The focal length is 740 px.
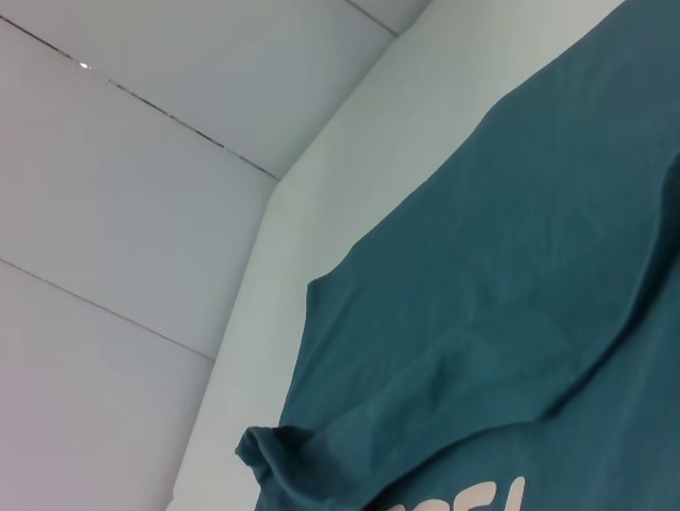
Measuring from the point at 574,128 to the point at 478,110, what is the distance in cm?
17.5

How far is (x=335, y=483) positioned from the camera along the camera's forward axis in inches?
21.49

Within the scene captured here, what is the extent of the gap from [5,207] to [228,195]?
0.343 metres

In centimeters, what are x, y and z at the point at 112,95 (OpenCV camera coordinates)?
(-36.3, -25.5, 120.1)

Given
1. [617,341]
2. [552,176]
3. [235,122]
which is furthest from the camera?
[235,122]

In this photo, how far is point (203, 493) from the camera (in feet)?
2.758

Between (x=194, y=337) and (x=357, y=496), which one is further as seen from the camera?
(x=194, y=337)

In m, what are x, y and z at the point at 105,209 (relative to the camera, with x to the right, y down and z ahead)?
(-0.353, -0.068, 1.128)

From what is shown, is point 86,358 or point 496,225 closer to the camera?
point 496,225

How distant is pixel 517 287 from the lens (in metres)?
0.467

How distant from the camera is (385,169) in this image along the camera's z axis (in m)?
0.824

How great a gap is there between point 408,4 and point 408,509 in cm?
74.0

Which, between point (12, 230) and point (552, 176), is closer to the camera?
point (552, 176)

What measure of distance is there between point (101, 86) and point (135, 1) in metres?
0.171

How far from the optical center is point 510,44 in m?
0.671

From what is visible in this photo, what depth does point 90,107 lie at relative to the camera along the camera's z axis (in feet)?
3.859

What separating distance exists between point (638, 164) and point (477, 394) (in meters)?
0.159

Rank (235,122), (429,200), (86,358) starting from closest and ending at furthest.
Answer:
1. (429,200)
2. (86,358)
3. (235,122)

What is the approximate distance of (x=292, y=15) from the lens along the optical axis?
3.452 feet

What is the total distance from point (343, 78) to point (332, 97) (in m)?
0.042

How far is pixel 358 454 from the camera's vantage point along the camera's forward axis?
0.526 metres

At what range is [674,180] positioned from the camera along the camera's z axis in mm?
358

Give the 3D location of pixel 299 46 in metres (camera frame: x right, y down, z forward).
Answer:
(-0.059, -0.304, 1.089)
